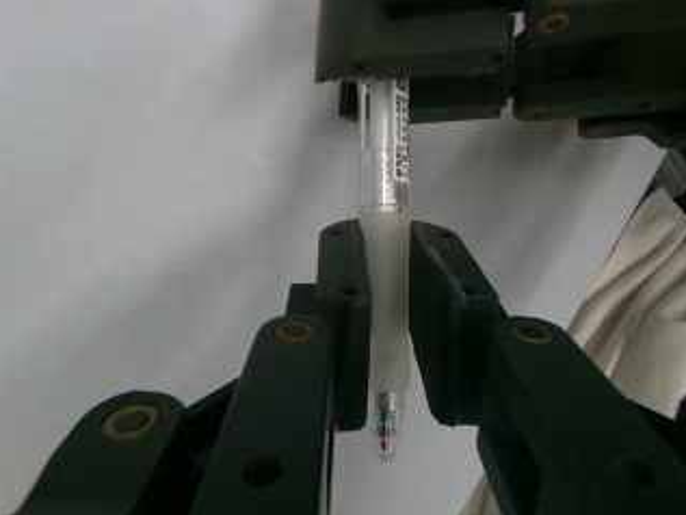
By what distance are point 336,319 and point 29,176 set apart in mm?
85

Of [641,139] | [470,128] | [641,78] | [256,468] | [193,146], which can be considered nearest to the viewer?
[256,468]

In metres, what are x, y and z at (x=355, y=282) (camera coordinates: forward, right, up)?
(0.083, 0.002, -0.004)

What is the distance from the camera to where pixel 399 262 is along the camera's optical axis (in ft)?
0.323

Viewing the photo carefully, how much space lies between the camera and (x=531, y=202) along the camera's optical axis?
167mm

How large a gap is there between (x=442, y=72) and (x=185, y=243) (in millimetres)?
76

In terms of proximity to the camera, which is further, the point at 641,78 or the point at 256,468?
the point at 641,78

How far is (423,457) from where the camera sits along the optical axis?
0.147 meters

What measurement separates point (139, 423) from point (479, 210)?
0.417 feet

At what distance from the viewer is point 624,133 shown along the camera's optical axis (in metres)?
0.124

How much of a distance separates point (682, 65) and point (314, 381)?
0.343 feet

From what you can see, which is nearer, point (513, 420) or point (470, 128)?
point (513, 420)

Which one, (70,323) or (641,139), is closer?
(70,323)

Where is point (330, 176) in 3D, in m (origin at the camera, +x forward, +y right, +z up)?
(0.139, -0.004, 0.024)

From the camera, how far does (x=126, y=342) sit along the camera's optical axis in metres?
0.117

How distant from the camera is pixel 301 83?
0.137 meters

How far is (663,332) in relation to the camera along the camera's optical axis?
19.3 cm

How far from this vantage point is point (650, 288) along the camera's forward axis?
208 millimetres

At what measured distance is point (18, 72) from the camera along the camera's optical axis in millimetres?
111

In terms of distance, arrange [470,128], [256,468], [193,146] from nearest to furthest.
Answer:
[256,468]
[193,146]
[470,128]

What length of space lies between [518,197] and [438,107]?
0.071 meters

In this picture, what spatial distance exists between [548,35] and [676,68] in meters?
0.043

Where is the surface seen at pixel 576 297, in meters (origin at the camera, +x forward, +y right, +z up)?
(0.174, 0.088, -0.015)
